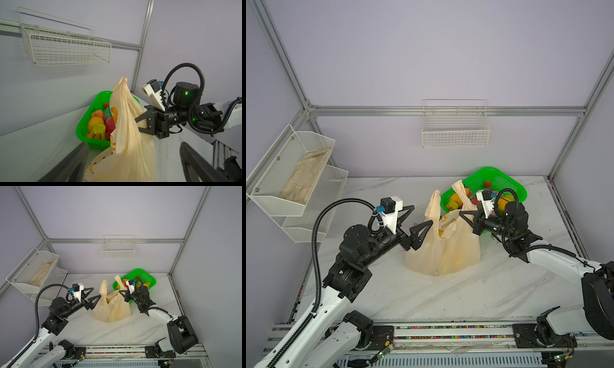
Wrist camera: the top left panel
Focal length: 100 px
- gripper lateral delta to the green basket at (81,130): Left: 8 inches.
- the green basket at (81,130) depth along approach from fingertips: 9 inches.
